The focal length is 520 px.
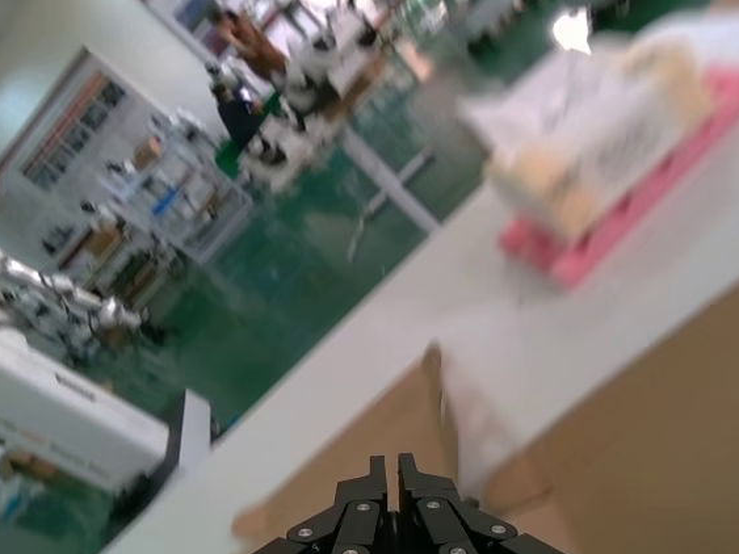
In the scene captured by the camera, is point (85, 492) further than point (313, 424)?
Yes

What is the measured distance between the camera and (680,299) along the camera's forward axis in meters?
0.356

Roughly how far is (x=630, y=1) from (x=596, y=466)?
2.587m

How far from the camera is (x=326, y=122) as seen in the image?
1.795 m

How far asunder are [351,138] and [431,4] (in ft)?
9.904

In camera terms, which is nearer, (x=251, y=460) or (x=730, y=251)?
(x=730, y=251)

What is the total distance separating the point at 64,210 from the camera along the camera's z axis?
6052mm

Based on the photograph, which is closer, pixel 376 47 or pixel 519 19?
pixel 376 47

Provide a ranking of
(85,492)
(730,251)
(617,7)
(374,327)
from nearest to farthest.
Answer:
(730,251), (374,327), (617,7), (85,492)

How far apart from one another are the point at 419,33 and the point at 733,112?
4.338 m

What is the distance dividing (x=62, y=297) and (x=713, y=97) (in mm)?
2548

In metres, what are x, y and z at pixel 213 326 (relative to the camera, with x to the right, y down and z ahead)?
(-1.300, 0.411, 4.294)

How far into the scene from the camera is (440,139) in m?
3.118

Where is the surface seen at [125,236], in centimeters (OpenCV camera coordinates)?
(-288.1, -47.2, 609.3)

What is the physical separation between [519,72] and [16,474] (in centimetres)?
555.6

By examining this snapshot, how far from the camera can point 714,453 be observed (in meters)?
0.258

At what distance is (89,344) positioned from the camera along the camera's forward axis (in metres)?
5.758

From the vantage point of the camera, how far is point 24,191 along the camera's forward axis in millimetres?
6020

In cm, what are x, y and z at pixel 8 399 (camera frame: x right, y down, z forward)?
(-134.6, 45.8, 190.8)

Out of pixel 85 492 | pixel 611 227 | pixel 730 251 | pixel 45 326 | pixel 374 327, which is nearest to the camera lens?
pixel 730 251

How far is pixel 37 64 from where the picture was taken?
581.7cm

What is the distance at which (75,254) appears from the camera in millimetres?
6184

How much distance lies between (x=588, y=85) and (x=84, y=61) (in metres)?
6.603
